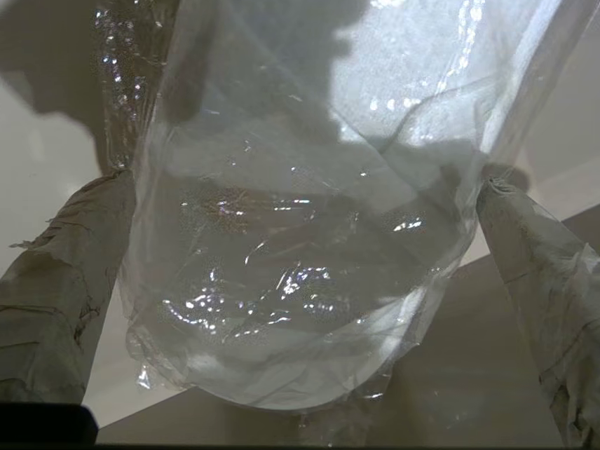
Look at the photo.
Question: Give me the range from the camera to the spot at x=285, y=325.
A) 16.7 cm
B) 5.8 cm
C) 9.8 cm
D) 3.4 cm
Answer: A

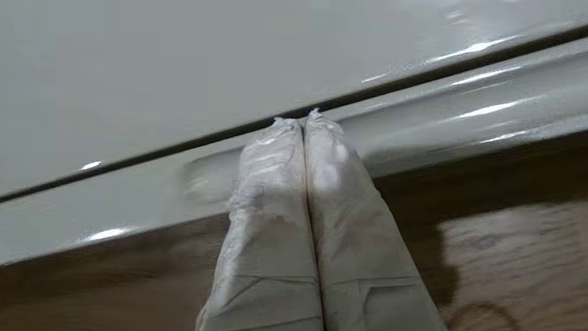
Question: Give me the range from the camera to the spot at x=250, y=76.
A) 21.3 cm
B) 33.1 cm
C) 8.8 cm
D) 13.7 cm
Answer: A

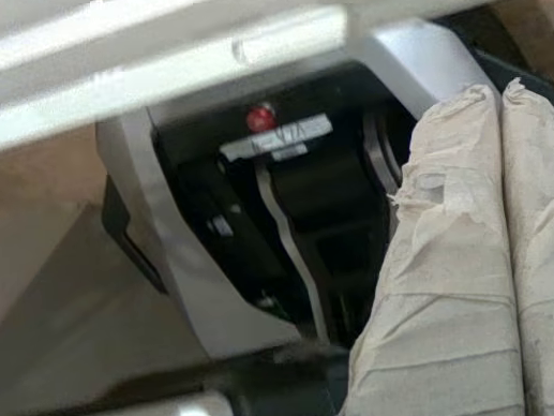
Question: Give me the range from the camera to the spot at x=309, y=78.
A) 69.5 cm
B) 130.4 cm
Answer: A

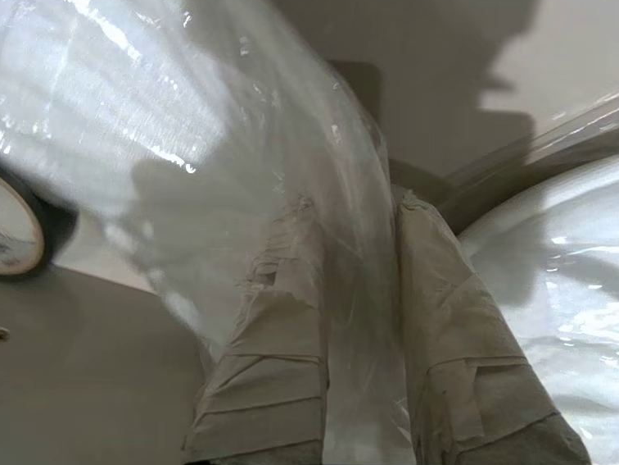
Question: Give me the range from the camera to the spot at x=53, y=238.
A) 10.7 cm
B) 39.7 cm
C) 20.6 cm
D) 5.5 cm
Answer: C

